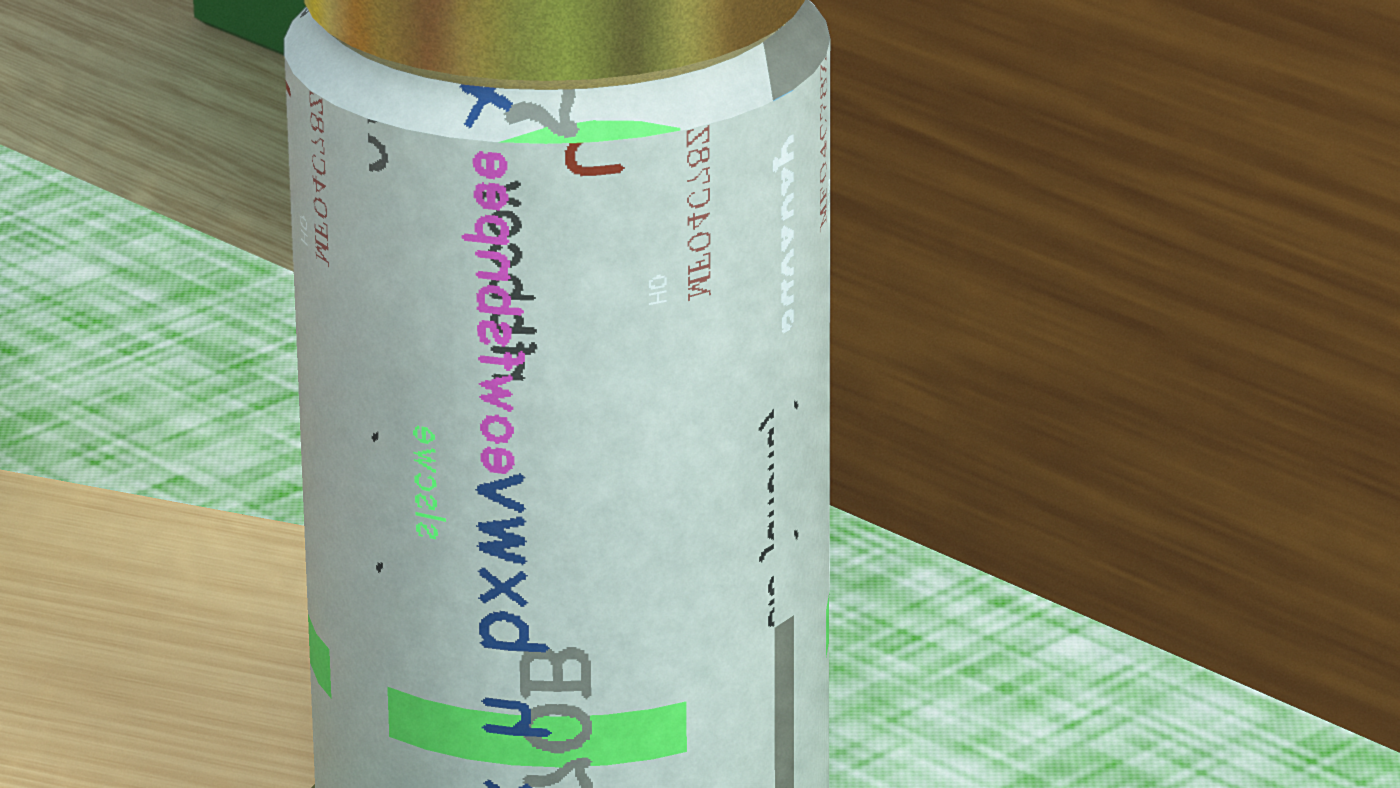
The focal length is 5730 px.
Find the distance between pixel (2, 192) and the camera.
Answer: 0.972 metres.
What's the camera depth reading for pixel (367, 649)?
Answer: 0.727 metres.
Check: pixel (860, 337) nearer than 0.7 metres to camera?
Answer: No.
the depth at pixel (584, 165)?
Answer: 0.687 metres.
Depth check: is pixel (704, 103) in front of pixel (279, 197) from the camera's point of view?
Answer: Yes.
